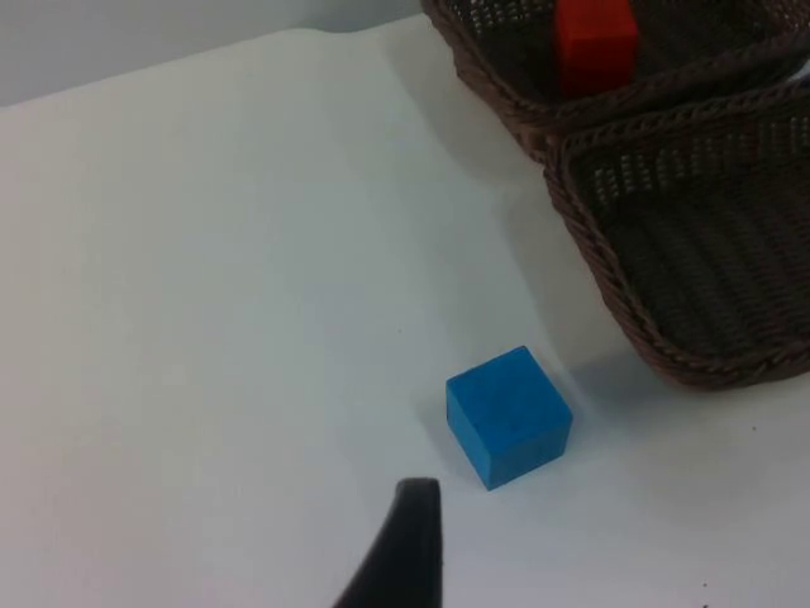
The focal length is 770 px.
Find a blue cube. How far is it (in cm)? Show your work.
Location: (506, 416)
Edge pixels: (482, 364), (535, 468)
Size in pixels = √((535 - 482)² + (468 - 364)²) = 117 px
Actual size ≈ 6.6 cm
Depth = focal length · actual size / size in pixels = 770 · 6.6 / 117 = 43.4 cm
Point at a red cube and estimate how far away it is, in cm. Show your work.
Location: (595, 38)
Edge pixels: (556, 48), (637, 48)
Size in pixels = 637 - 556 = 81 px
Actual size ≈ 5.5 cm
Depth = focal length · actual size / size in pixels = 770 · 5.5 / 81 = 52.3 cm
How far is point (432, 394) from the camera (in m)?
0.466
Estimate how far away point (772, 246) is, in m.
0.497
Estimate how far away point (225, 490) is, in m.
0.438
